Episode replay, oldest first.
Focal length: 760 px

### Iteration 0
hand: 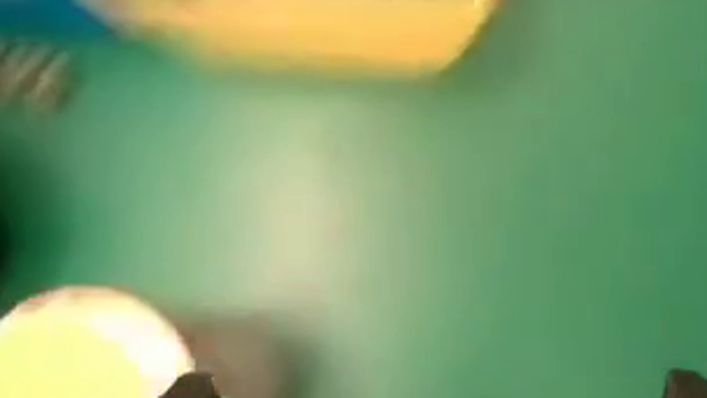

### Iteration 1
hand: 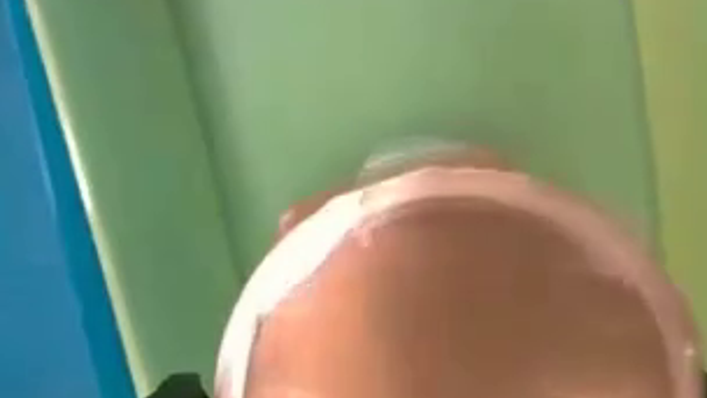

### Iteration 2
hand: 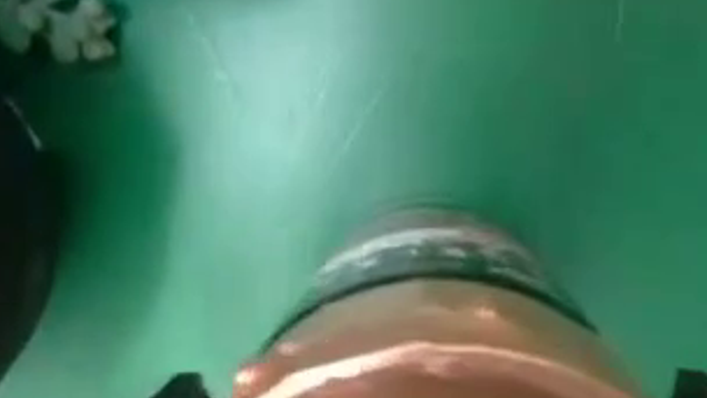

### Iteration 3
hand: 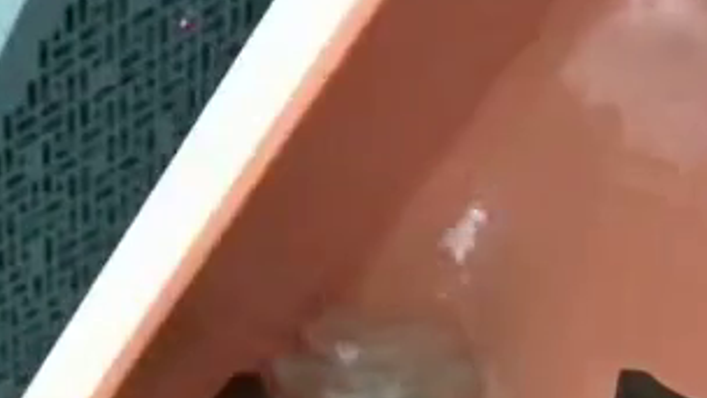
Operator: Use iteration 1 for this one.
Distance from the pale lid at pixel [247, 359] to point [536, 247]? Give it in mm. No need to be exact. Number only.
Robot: 39

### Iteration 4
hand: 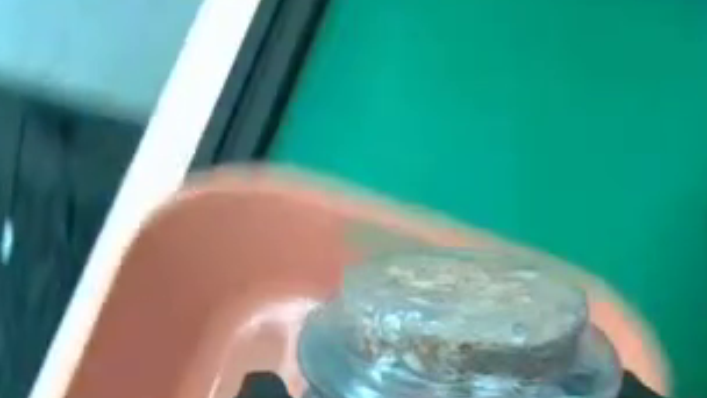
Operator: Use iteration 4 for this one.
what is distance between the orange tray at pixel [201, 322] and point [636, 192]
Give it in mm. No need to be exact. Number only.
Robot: 169
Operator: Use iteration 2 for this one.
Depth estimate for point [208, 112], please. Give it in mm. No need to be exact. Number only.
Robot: 197
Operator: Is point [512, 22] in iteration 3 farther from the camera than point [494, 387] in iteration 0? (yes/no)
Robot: no
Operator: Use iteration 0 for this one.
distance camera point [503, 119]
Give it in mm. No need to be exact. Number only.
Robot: 296
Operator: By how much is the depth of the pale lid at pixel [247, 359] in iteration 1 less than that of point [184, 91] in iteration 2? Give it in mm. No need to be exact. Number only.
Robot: 101
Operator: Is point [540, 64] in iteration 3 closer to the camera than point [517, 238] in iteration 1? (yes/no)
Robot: no
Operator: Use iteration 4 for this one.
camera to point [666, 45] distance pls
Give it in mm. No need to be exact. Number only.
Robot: 304
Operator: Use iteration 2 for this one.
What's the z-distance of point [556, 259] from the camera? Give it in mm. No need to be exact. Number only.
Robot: 191
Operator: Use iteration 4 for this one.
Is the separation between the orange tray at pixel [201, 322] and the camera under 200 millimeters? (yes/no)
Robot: no
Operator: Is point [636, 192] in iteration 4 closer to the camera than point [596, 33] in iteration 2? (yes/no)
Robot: no
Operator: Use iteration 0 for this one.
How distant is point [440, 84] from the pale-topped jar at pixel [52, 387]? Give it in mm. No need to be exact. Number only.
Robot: 182
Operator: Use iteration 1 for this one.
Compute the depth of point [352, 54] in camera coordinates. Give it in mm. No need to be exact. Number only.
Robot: 209
